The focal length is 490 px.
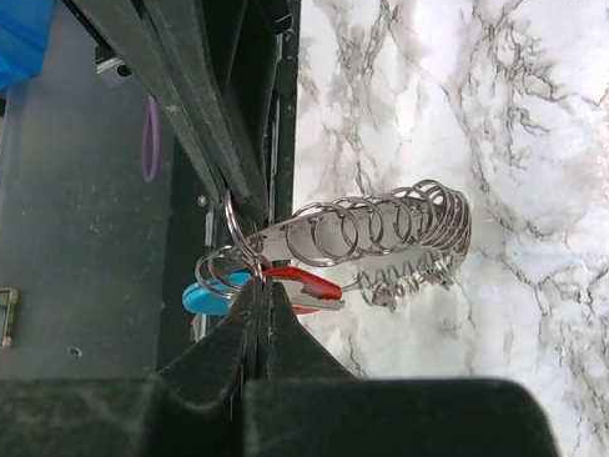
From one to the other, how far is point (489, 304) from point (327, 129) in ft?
0.70

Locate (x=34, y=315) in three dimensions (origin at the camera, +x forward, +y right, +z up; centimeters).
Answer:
(61.8, -35.1, -11.3)

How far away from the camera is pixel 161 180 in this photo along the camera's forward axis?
0.55m

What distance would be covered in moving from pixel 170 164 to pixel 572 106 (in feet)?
1.30

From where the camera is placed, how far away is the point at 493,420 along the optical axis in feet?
0.11

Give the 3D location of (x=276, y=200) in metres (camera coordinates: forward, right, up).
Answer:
(0.476, -0.028, 0.027)

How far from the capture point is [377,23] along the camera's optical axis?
1.508 ft

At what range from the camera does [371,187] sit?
42.8cm

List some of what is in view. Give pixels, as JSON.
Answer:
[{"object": "coil", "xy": [393, 225]}, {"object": "red key", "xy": [310, 284]}]

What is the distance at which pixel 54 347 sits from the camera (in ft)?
1.92

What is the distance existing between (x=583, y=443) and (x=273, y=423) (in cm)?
36.1

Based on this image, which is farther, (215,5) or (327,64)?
(327,64)

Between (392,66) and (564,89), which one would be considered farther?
(392,66)

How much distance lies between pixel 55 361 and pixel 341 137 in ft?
1.43

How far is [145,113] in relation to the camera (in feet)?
1.93

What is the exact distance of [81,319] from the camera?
57.2cm

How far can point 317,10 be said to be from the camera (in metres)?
0.50
